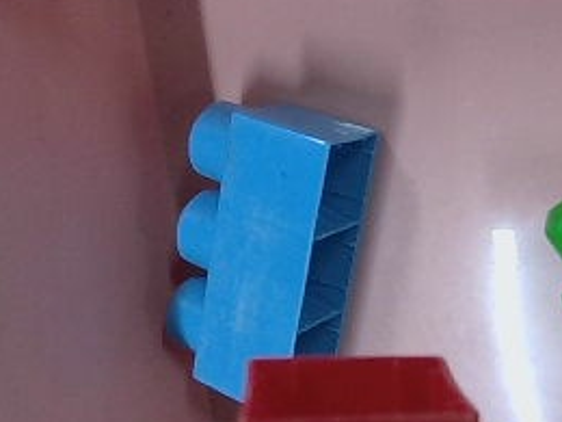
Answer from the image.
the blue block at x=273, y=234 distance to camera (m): 0.320
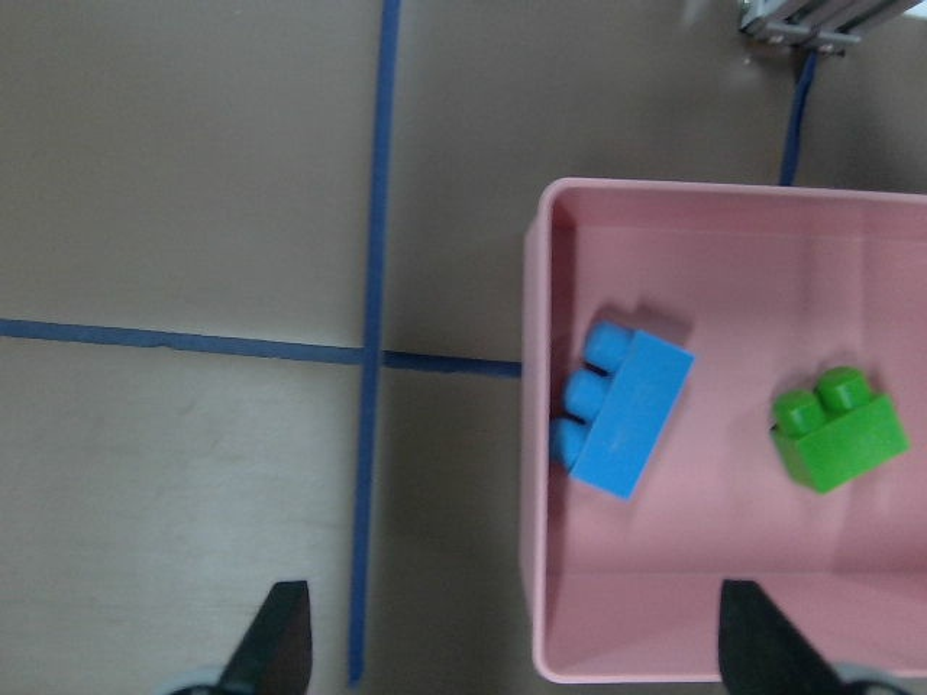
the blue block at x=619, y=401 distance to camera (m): 0.386
